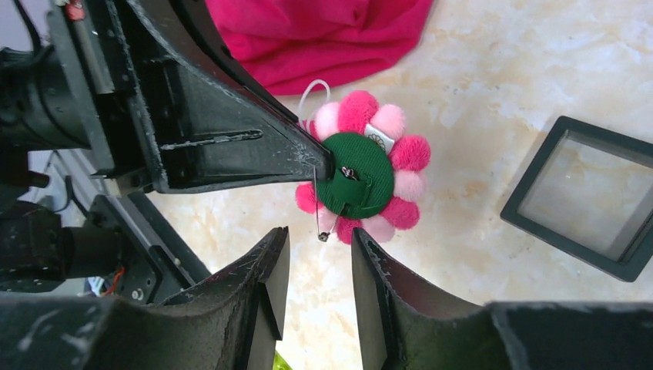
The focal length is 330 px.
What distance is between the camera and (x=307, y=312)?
0.287 metres

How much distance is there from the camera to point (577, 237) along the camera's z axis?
0.642 ft

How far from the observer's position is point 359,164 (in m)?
0.148

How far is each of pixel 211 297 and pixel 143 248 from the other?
404 millimetres

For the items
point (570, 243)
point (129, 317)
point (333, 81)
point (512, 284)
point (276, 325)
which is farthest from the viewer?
point (333, 81)

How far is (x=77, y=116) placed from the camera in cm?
16.4

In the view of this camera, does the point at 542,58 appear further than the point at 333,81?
No

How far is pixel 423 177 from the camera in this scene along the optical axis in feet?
0.470

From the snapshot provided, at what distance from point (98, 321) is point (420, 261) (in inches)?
9.19

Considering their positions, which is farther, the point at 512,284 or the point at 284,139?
the point at 512,284

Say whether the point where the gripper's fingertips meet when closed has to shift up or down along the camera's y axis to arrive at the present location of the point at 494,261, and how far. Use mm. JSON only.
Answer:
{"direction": "down", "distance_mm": 28}

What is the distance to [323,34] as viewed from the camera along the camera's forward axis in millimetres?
266

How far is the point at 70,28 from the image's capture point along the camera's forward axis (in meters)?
0.132

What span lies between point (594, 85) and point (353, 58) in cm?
16.4

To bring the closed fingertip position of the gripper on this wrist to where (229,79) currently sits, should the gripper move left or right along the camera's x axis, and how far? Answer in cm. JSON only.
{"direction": "left", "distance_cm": 4.0}

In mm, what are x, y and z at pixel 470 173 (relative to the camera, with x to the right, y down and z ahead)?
(100, -9, 233)

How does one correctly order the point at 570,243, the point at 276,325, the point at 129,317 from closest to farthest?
the point at 129,317, the point at 276,325, the point at 570,243

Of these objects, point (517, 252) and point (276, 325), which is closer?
point (276, 325)

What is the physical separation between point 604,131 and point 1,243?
0.495 meters

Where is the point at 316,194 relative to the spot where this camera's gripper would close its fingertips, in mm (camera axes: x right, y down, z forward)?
(-1, -17, 14)

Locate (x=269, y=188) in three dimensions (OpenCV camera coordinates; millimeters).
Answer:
(-56, 1, 327)

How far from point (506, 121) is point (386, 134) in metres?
0.131

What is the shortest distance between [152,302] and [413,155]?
387 millimetres

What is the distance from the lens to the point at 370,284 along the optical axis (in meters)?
0.089

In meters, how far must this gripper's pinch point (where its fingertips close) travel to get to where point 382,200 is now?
0.032

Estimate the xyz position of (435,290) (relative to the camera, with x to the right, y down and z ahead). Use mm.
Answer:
(26, 25, 80)

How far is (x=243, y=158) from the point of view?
6.33 inches
